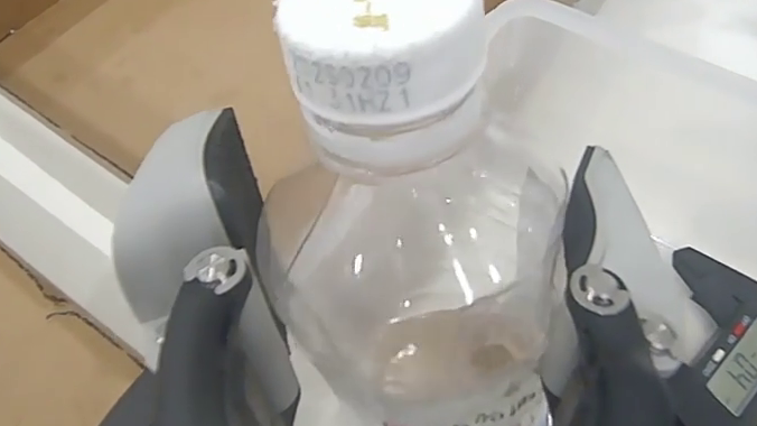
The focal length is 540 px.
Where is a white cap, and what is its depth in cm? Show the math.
Pixel: (384, 39)
Edge pixels: (287, 66), (483, 11)
Size in the image = √((483 − 287)² + (66 − 11)²) = 204 px
Physical size ≈ 3.4 cm
Distance = focal length × physical size ÷ size in the image = 540 × 3.4 ÷ 204 = 9.0 cm
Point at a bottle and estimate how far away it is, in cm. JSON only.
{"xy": [409, 257], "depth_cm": 10.2}
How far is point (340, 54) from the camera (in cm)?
8.2
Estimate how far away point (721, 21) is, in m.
0.330
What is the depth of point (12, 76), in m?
0.329
